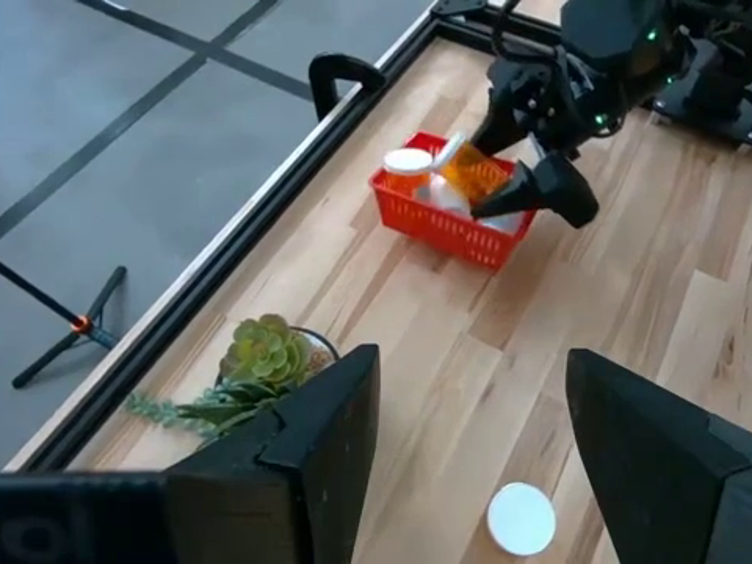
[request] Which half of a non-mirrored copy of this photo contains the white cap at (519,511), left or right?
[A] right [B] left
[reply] A
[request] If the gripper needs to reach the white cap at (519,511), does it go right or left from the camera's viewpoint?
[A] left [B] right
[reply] B
